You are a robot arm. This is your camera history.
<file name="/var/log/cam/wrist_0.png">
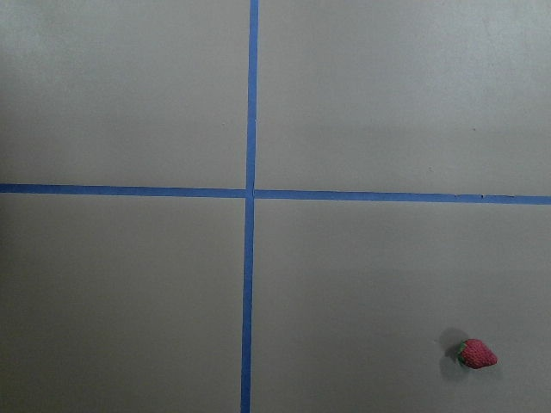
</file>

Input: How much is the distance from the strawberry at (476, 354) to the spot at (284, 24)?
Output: Estimated: 41.8 cm.
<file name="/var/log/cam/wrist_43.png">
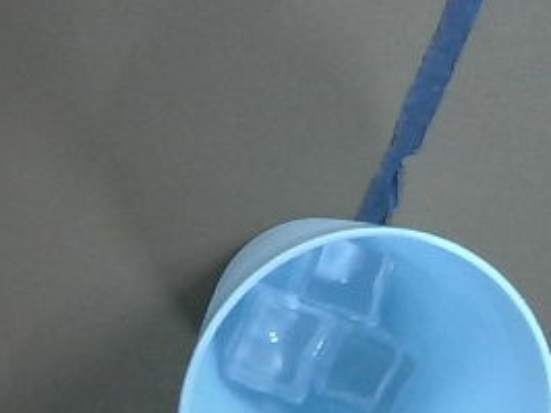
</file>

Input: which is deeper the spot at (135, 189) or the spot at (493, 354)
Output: Farther: the spot at (135, 189)
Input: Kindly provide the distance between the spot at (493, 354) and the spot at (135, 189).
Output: Looks like 10.5 cm.
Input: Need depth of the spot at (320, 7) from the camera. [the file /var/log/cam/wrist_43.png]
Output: Estimated at 26.6 cm.
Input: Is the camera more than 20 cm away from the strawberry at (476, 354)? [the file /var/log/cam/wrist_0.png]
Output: yes
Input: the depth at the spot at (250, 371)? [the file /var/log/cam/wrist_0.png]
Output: 42.8 cm or so.
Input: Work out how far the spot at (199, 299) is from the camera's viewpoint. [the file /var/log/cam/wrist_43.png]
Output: Depth: 27.3 cm.
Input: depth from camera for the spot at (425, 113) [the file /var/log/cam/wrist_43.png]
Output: Maybe 27.3 cm.
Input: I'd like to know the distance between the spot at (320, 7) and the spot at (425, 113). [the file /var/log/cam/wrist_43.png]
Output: Somewhere around 4.3 cm.
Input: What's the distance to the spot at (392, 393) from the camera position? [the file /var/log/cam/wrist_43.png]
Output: 26.8 cm.
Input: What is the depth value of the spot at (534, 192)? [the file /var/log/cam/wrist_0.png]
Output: The camera is 46.2 cm from the spot at (534, 192).
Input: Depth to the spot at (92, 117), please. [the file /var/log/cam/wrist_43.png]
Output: Somewhere near 26.3 cm.
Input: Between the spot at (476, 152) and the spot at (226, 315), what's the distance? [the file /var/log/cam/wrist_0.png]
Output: Around 33.9 cm, point to point.
